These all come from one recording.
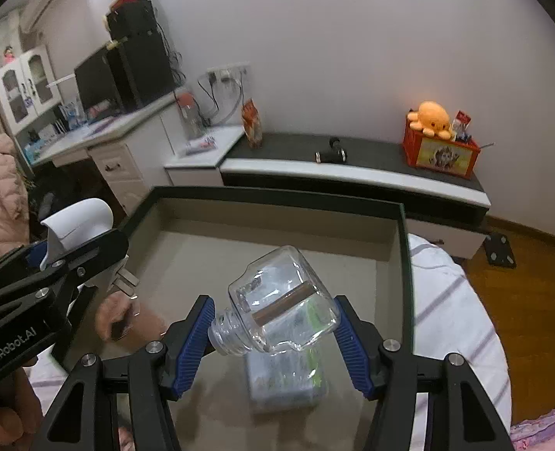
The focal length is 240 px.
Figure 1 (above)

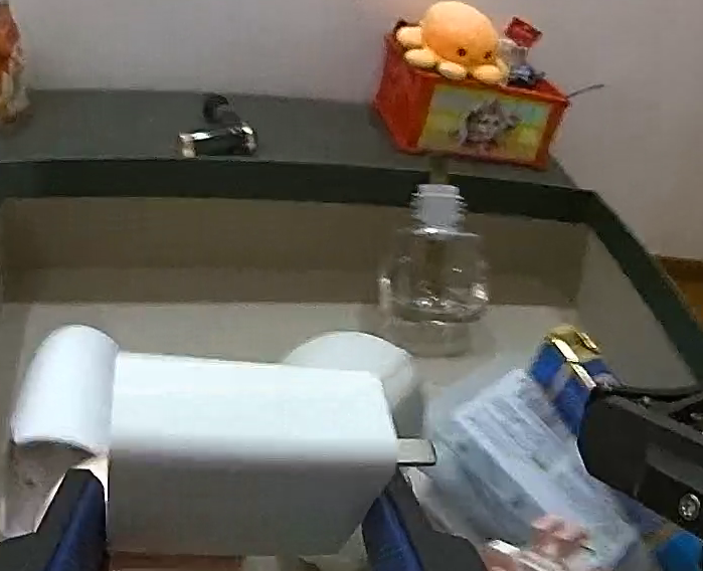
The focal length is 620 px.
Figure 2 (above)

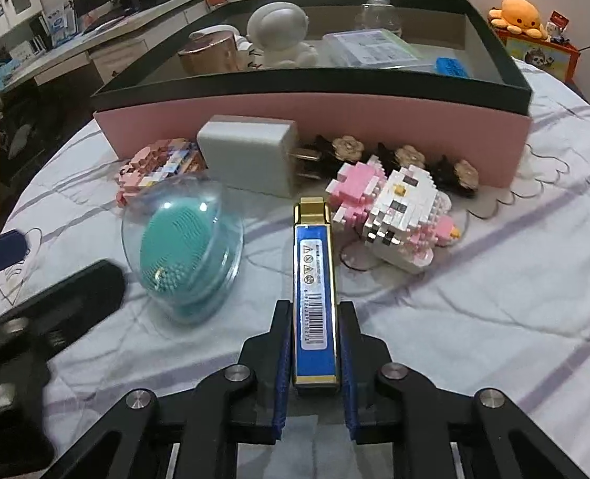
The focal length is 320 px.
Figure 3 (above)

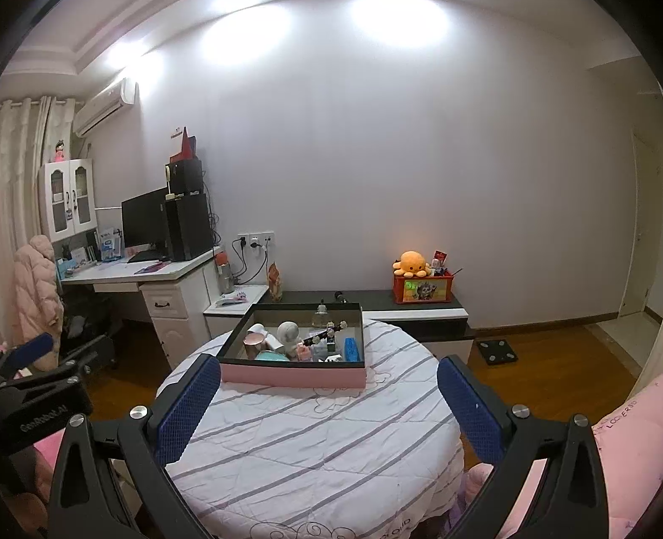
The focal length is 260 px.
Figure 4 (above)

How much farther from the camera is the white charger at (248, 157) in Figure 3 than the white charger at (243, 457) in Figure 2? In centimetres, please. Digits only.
5.8
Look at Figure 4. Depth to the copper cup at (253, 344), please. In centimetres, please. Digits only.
48.2
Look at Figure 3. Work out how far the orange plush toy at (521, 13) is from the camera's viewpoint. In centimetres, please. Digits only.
64.1
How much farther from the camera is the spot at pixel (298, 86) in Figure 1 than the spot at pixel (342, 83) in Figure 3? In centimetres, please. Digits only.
84.5
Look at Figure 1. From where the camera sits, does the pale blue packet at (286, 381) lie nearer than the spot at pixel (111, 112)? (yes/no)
yes
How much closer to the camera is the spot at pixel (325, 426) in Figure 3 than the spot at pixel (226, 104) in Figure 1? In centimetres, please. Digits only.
102.6
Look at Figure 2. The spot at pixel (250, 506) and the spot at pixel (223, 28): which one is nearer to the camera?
spot at pixel (250, 506)
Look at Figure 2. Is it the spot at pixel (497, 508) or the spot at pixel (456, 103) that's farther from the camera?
spot at pixel (456, 103)
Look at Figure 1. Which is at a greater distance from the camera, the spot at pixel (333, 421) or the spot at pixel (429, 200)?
spot at pixel (429, 200)
